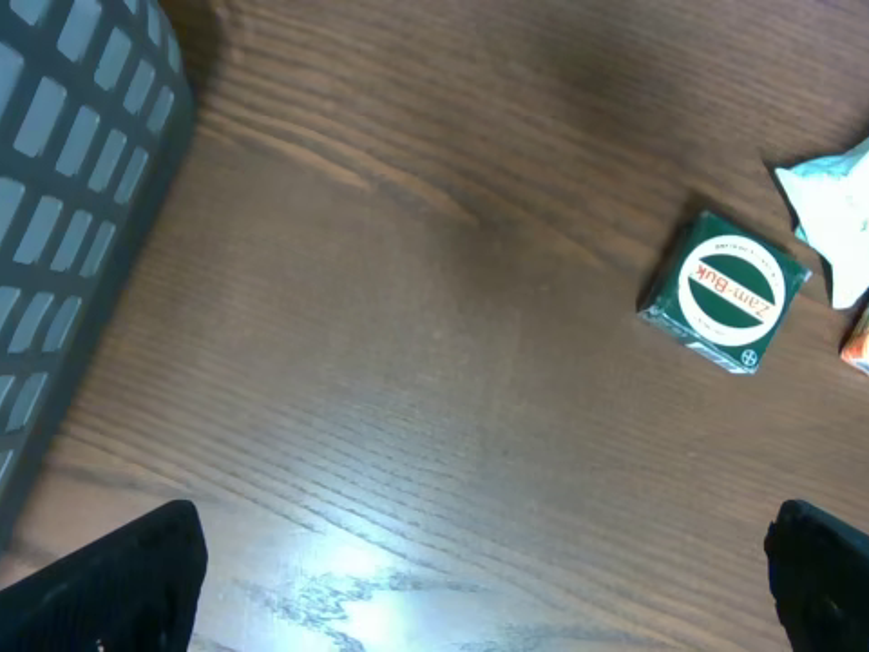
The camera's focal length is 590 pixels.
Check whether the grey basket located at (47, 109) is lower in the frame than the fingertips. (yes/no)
No.

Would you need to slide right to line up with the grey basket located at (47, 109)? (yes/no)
no

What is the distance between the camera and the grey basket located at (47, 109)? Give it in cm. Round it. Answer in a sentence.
That's 20 cm.

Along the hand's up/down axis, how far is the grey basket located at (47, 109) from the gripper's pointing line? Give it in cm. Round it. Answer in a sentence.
It's 5 cm up.

